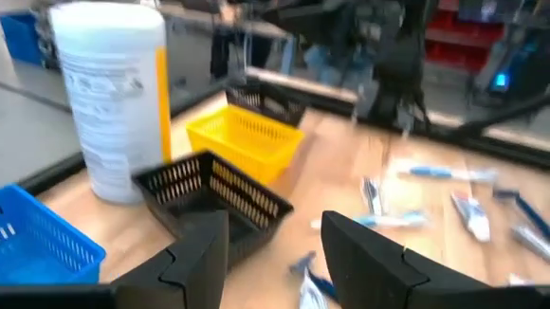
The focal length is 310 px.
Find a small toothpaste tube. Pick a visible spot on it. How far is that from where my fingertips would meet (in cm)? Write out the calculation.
Where the fingertips would meet: pixel (277, 227), depth ~ 11.0 cm
Small toothpaste tube: pixel (472, 214), depth ~ 41.0 cm
Forward = object depth - fingertip depth = 41.0 - 11.0 = 30.0 cm
Right of the fingertips ~ 29.1 cm
Down from the fingertips ~ 3.7 cm
Straight-line distance = sqrt(forward**2 + right**2 + down**2) = sqrt(30.0**2 + 29.1**2 + 3.7**2) = 42.0 cm
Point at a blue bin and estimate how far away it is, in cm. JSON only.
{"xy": [11, 245], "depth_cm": 30.2}
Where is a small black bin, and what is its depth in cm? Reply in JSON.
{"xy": [196, 185], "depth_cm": 40.9}
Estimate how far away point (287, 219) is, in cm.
39.3
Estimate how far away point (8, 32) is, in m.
2.989
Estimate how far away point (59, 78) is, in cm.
288.0
